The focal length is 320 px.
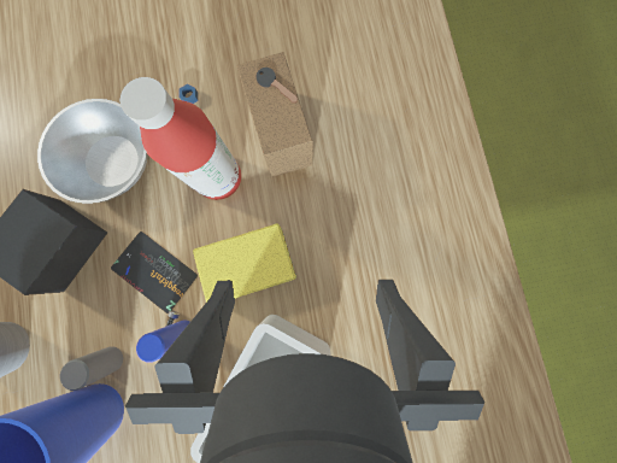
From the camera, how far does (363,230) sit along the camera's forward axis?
36.5cm

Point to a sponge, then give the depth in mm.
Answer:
[246,262], 330 mm

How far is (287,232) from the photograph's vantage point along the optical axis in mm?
365

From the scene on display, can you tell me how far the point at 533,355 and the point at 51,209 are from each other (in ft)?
1.730

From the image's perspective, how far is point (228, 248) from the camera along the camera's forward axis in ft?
1.089

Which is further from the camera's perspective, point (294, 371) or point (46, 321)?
point (46, 321)

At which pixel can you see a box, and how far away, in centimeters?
(277,117), 30.9 centimeters

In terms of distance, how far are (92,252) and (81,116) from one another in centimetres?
15.4

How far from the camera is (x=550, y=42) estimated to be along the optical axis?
1.256 metres

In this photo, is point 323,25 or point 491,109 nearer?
point 323,25

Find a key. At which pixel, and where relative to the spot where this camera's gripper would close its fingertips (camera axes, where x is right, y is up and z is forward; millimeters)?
(270,81), offset (-35, 182, 122)

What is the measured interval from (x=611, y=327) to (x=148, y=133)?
5.012 ft

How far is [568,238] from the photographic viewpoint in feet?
3.788

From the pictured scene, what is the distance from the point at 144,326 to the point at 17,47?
384 mm

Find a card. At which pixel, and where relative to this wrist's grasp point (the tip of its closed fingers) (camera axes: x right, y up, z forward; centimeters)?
(154, 271), offset (-17.2, -1.0, 17.0)

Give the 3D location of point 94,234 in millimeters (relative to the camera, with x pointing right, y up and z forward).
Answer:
(-233, -3, 346)

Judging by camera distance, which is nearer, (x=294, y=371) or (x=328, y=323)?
(x=294, y=371)

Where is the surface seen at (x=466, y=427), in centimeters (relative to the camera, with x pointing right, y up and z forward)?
(16.8, -20.8, 33.7)

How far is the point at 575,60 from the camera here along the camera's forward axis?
124.6 cm

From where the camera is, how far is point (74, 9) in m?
0.404

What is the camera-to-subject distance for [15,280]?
309 millimetres

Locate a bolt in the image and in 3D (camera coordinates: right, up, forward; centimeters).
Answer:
[172, 317], at (-14.6, -9.3, 34.2)

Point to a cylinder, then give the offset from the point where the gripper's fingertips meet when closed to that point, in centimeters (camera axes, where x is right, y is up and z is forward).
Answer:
[158,341], offset (-12.8, -6.0, 8.6)
